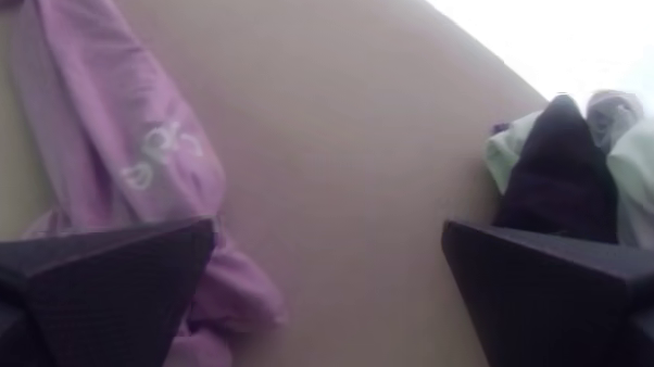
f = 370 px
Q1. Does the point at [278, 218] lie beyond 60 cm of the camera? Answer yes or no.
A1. no

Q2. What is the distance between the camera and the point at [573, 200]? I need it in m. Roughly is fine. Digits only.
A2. 0.24

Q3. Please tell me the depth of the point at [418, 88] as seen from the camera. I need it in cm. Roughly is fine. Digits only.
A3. 36

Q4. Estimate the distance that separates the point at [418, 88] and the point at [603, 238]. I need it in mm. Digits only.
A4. 231

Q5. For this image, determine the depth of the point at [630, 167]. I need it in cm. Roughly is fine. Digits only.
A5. 21

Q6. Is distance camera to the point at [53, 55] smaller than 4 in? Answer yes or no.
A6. no

